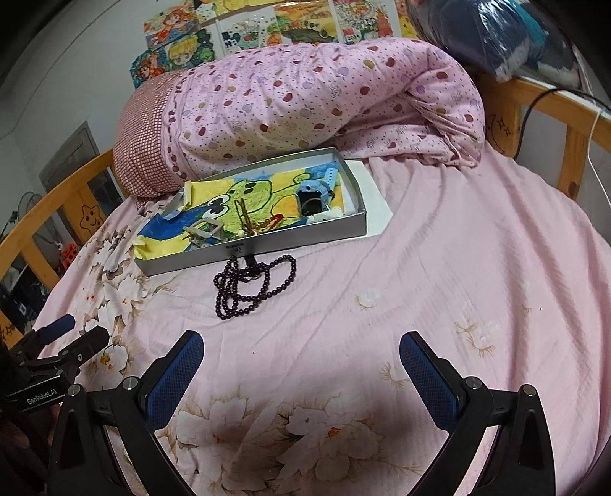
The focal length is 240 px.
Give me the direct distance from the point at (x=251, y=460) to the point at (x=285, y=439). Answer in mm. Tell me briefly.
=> Around 32 mm.
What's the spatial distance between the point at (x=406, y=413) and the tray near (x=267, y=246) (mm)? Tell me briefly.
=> Looks like 234 mm.
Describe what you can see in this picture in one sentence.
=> My open black gripper is over a bed with a floral pink sheet, where a string of dark beads lies in front of a shallow grey box with a colourful cartoon picture and a few small items in it, with a rolled-up patterned bedding bundle behind and colourful pictures on the wall.
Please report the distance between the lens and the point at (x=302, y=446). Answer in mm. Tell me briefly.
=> Around 131 mm.
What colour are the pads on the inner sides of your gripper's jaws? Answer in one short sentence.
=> The pads are dark blue.
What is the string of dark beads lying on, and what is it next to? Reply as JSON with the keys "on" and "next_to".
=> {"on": "bed sheet", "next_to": "shallow grey box"}
